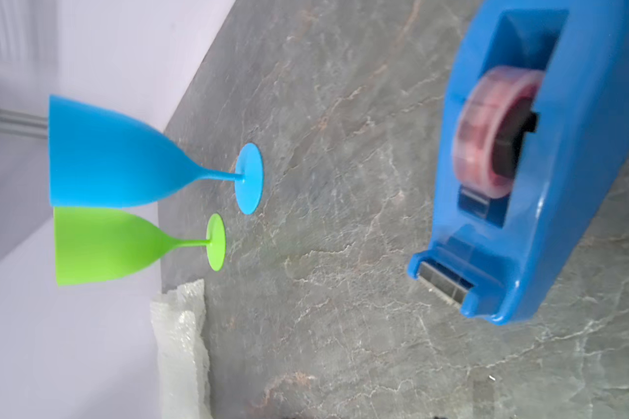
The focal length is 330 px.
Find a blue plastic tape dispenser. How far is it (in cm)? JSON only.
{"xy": [571, 27], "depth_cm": 9.6}
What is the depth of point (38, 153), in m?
0.68
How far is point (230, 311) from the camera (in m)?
0.43
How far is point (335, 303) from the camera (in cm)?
26.1
